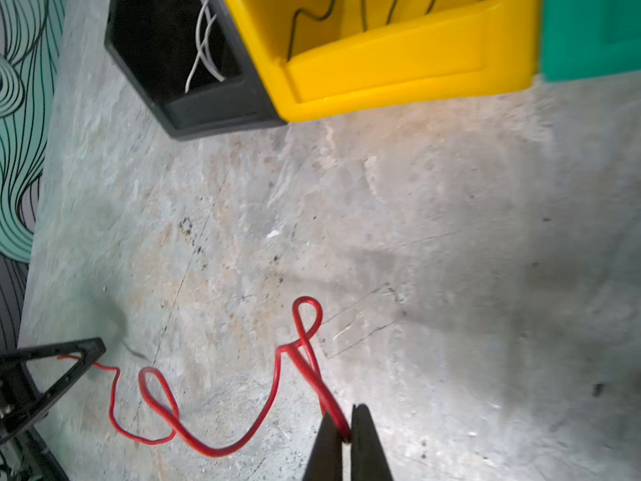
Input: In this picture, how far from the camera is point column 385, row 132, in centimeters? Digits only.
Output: 16.9
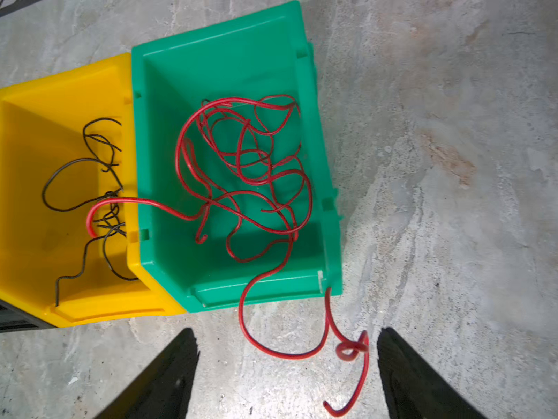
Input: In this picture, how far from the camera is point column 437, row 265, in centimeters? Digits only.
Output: 18.7
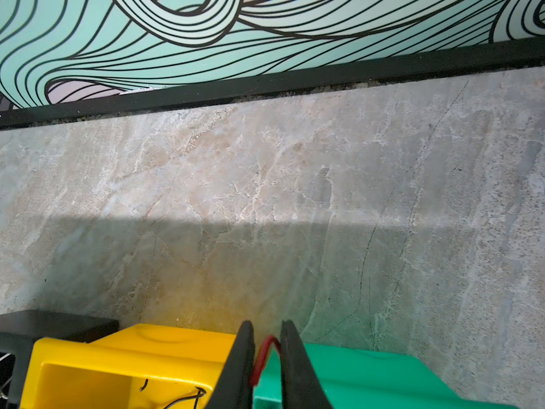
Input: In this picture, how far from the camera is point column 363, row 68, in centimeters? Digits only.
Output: 23.8
